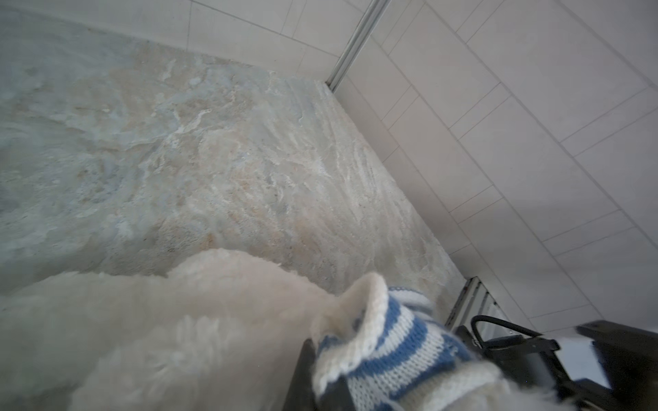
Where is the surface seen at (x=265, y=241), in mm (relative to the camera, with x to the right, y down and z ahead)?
(-79, 33, 343)

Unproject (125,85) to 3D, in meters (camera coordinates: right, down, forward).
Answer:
(-0.292, -0.189, 0.349)

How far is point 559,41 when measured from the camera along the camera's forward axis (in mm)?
459

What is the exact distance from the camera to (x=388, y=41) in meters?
0.66

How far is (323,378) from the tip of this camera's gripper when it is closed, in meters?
0.03

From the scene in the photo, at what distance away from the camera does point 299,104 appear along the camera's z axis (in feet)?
1.97

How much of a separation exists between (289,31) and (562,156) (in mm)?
683

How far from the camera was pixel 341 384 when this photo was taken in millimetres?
68

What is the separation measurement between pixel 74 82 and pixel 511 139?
81.5 cm

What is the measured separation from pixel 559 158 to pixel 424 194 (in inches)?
11.32

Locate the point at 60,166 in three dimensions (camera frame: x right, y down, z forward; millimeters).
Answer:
(-283, -54, 253)

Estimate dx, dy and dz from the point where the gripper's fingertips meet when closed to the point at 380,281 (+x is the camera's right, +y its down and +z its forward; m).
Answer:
(0.027, -0.026, 0.003)

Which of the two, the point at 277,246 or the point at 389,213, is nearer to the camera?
the point at 277,246

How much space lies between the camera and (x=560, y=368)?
0.29m

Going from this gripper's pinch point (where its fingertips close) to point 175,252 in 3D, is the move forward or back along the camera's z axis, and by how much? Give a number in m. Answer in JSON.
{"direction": "forward", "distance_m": 0.176}

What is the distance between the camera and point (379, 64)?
0.69 m

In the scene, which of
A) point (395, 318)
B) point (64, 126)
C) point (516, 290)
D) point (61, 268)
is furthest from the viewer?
point (516, 290)

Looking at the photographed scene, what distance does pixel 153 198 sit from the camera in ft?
0.95

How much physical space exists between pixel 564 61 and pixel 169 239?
2.503ft

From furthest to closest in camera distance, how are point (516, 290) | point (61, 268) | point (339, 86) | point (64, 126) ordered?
point (339, 86)
point (516, 290)
point (64, 126)
point (61, 268)

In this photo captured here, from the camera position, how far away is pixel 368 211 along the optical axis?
526 millimetres

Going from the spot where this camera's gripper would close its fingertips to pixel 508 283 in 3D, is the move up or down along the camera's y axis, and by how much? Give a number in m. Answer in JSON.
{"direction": "down", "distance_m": 0.110}

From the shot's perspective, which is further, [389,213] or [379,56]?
[379,56]

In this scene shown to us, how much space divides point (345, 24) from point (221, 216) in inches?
25.52

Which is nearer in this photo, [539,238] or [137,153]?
[137,153]

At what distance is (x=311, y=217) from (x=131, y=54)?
397mm

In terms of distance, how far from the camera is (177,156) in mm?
335
